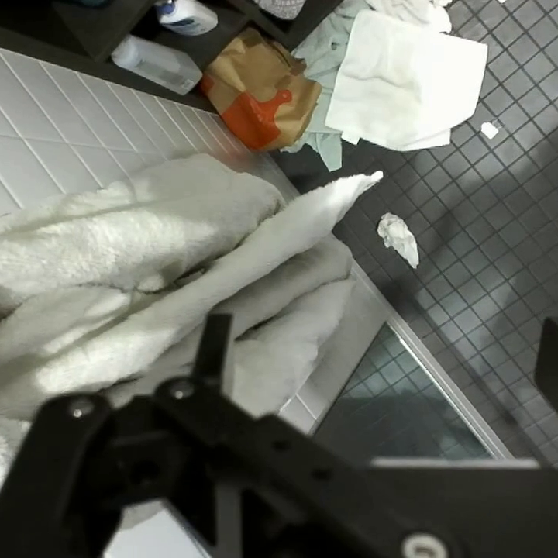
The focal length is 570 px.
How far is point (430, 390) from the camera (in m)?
1.471
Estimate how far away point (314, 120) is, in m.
1.405
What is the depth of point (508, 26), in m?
1.254
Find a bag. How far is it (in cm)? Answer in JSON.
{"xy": [256, 87], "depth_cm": 115.5}
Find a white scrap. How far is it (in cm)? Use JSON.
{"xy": [394, 233], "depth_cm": 145.6}
